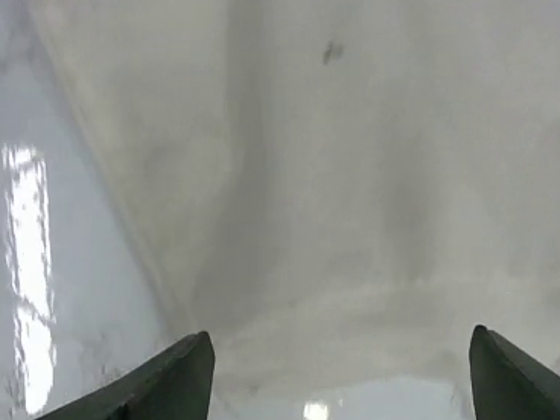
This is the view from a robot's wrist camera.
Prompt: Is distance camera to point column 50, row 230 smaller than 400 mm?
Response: yes

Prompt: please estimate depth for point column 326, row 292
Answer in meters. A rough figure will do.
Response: 0.28 m

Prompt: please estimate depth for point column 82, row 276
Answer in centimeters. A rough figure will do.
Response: 25 cm

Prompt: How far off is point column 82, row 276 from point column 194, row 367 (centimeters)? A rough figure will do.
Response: 14 cm

